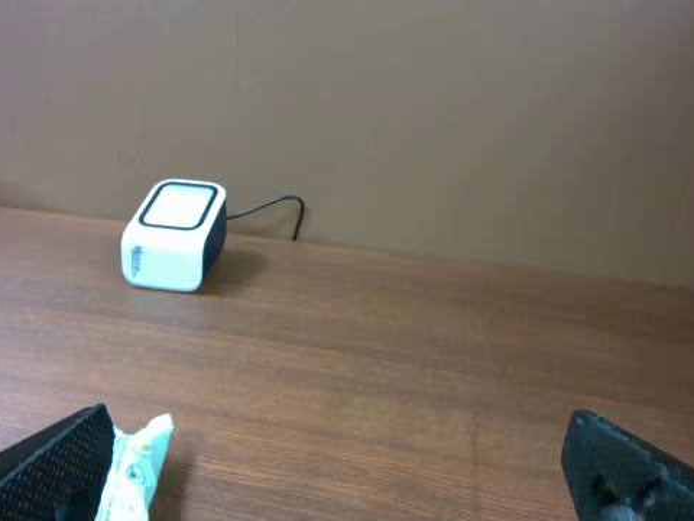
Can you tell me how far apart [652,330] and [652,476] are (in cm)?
52.6

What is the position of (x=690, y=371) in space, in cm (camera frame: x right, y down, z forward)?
(32.5, 10.5, 44.6)

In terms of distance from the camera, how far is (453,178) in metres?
0.59

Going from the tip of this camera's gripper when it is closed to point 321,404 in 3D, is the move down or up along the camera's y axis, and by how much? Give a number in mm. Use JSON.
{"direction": "down", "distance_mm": 77}

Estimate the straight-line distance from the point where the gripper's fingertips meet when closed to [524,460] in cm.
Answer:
28.9

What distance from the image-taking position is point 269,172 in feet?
2.02

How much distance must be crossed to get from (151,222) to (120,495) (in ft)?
1.03

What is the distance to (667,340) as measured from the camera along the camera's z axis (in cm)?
49.0

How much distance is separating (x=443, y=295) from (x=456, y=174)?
156mm

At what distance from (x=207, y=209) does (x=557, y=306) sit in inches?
16.12

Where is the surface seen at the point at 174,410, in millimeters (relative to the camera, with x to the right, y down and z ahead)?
(-128, 111, 344)

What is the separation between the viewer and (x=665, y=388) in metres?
0.42

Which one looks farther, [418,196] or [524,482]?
[418,196]

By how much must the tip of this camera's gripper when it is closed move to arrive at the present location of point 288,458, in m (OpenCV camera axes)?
(-0.038, 0.099, 0.221)

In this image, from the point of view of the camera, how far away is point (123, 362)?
15.29 inches

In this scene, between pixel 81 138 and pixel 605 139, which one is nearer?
pixel 605 139

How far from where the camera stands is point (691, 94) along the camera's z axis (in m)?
0.52

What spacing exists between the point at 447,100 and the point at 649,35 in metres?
0.22

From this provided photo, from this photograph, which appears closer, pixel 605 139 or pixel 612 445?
pixel 612 445

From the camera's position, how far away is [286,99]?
572 millimetres

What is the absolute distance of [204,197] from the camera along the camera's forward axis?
530 mm

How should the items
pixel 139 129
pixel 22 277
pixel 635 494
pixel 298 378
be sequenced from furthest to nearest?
pixel 139 129
pixel 22 277
pixel 298 378
pixel 635 494

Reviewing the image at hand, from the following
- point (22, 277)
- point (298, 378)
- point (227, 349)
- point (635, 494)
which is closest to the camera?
point (635, 494)

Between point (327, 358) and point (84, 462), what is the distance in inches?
13.34

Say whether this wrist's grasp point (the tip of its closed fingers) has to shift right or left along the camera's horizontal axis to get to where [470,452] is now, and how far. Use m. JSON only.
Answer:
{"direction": "right", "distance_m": 0.090}

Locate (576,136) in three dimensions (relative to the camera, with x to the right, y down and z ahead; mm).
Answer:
(267, -144, 549)

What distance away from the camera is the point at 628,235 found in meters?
0.59
